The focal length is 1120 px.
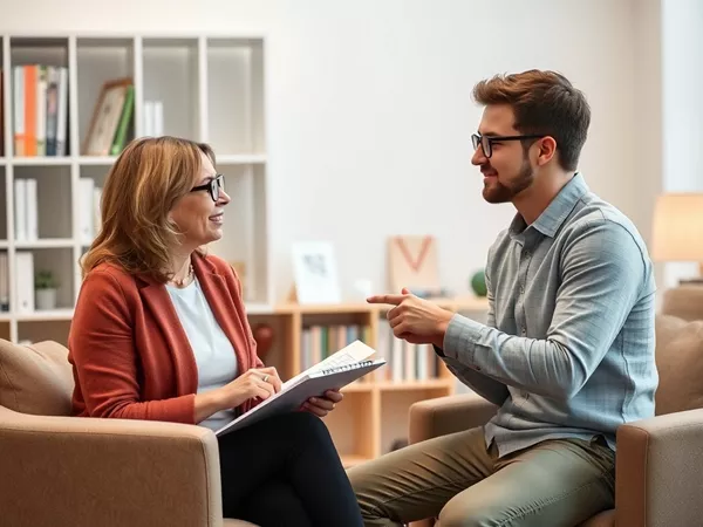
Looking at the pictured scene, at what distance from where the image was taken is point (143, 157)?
2.49 meters

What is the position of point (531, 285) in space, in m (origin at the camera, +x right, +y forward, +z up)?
(0.40, 2.46, -0.05)

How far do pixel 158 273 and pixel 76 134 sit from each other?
2094 mm

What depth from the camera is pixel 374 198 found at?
16.0 ft

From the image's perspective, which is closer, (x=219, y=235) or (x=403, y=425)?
(x=219, y=235)

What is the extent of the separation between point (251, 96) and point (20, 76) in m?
0.94

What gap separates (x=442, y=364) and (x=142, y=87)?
1683 millimetres

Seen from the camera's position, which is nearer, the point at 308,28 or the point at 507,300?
the point at 507,300

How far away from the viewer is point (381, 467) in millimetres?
2568

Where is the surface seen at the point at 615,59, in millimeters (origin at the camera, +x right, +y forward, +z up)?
(1205, 5105, 932)

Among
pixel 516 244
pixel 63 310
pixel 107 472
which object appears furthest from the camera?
pixel 63 310

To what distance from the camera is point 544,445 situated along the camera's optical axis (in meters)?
2.39

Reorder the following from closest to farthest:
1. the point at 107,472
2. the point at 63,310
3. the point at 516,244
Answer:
the point at 107,472 < the point at 516,244 < the point at 63,310

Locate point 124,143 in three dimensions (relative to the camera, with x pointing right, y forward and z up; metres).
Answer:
(-0.90, 4.45, 0.48)

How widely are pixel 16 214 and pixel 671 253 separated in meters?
2.58

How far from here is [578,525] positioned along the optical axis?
2350 mm

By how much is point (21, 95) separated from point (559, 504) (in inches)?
114

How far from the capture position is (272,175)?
4.69 meters

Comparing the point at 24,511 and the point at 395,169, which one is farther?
the point at 395,169

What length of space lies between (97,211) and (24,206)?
29cm

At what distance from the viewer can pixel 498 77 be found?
8.23 ft

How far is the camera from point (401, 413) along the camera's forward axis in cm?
496

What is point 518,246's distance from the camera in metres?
2.59
